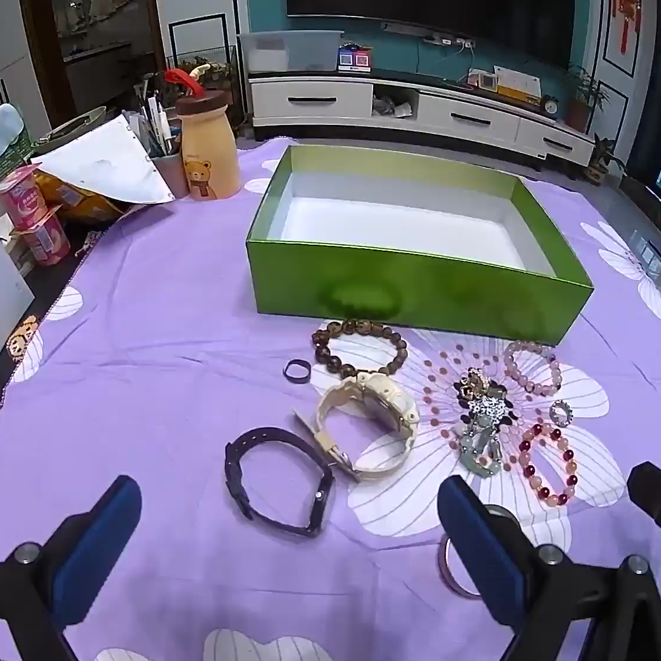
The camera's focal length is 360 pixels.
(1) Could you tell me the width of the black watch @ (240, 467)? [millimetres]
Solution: About 65 millimetres.
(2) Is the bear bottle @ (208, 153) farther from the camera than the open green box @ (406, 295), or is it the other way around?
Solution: Farther: the bear bottle
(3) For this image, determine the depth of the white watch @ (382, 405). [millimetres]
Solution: The camera is 209 millimetres from the white watch @ (382, 405).
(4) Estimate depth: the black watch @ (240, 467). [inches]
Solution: Somewhere near 8.7 inches.
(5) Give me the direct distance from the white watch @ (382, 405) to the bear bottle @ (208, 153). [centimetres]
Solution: Roughly 35.7 centimetres.
